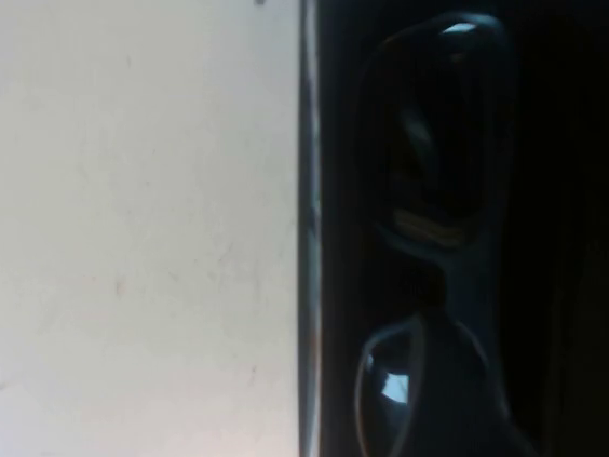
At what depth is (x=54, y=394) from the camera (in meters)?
0.194

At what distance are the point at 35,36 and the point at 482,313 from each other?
14.2 cm

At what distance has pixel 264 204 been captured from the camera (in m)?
0.188

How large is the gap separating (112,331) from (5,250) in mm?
37

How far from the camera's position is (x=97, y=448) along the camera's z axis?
198mm

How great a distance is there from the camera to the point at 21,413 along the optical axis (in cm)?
19.5

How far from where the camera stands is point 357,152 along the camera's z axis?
0.584 feet

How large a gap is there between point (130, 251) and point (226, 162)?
1.49 inches

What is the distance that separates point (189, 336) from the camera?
19.4cm

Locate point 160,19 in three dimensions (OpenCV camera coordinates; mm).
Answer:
(-39, -56, 179)

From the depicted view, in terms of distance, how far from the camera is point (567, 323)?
0.177 meters

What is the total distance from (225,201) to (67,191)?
4.4 centimetres

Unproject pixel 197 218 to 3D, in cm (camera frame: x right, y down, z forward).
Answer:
(-3.1, -0.3, 18.8)

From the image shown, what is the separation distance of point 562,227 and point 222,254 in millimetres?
93

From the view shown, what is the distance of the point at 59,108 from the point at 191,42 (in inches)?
1.59

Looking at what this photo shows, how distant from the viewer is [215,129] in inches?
7.23

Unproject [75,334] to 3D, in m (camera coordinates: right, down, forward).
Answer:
(-0.067, 0.031, 0.192)

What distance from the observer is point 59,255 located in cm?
18.8
